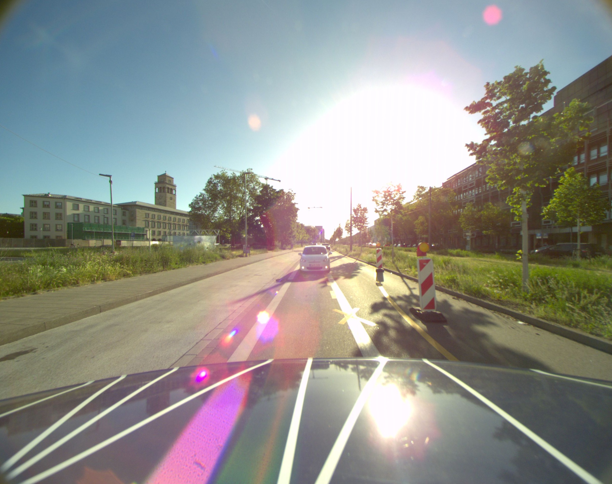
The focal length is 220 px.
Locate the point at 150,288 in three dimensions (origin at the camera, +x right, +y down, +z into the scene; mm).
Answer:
(-5184, 1550, 7540)

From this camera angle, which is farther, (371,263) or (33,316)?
(371,263)

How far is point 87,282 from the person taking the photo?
7437 mm

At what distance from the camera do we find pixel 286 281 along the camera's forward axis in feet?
33.5

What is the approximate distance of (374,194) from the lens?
15.4 metres

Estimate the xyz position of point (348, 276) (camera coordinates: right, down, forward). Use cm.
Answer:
(214, 174, 1105)

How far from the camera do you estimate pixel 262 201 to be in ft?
178

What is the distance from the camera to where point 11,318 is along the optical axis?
453 centimetres

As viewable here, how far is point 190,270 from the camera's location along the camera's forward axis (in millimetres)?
12286

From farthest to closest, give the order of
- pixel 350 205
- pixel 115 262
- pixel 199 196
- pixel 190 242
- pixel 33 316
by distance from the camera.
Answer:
pixel 199 196 → pixel 350 205 → pixel 190 242 → pixel 115 262 → pixel 33 316

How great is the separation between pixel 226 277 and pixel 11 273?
6.35 meters

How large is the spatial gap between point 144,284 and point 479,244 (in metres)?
63.1

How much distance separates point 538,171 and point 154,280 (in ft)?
41.2

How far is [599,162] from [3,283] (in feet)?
180

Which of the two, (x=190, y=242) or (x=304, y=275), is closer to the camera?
(x=304, y=275)

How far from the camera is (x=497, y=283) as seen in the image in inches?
262

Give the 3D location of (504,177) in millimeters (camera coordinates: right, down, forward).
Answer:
(5286, -1704, 5844)

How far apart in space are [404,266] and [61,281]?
574 inches

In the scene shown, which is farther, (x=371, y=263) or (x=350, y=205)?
(x=350, y=205)

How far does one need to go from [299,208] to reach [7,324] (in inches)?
1808

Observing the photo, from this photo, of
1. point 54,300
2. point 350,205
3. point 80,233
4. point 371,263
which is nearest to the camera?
point 54,300

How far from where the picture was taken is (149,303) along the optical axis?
6.27 m

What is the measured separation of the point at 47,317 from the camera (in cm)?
461
